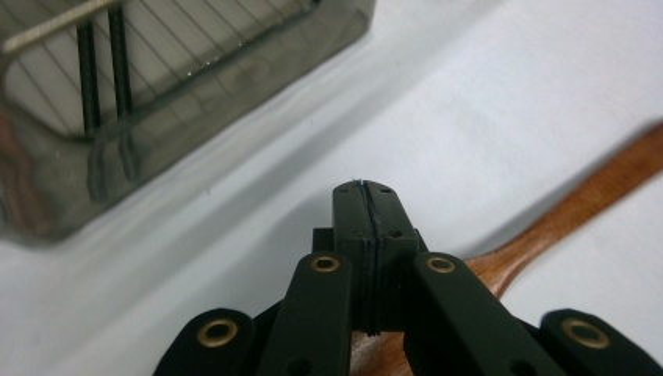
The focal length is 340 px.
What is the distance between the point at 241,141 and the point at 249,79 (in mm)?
24

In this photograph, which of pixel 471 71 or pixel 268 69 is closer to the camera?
pixel 268 69

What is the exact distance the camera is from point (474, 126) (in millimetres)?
134

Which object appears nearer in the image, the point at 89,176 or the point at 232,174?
the point at 89,176

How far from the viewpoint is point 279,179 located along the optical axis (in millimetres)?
122

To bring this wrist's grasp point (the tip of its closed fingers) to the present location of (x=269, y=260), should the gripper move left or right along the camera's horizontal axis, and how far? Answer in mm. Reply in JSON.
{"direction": "left", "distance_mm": 31}

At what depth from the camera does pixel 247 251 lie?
0.113 metres

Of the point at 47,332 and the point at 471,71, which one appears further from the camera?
the point at 471,71

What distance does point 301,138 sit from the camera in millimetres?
128

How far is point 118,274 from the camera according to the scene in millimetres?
108

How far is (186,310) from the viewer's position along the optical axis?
105 mm

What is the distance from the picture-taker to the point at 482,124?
0.134m

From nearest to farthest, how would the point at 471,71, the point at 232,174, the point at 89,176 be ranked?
the point at 89,176 → the point at 232,174 → the point at 471,71

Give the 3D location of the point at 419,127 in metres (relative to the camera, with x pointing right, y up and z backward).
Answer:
(0.035, 0.023, -0.132)

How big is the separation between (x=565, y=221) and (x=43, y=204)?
16.9 cm

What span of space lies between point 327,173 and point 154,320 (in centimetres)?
7.3

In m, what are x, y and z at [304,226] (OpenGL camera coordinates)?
(-0.009, -0.013, -0.117)

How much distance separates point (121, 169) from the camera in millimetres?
105

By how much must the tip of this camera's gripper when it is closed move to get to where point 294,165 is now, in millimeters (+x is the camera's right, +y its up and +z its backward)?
(-24, 15, -12)

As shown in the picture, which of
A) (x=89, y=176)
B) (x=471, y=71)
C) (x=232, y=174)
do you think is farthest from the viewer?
(x=471, y=71)

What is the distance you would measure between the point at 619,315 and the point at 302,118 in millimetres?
128

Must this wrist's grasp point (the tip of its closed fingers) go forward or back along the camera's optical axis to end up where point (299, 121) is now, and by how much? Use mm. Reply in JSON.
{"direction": "forward", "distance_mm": 18}

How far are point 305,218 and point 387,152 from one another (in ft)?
0.130

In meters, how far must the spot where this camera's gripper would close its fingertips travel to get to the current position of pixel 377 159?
0.023

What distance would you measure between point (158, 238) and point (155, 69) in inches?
2.67

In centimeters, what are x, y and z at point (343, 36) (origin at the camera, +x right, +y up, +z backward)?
(0.5, 6.0, -13.6)

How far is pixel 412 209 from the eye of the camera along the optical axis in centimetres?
12.1
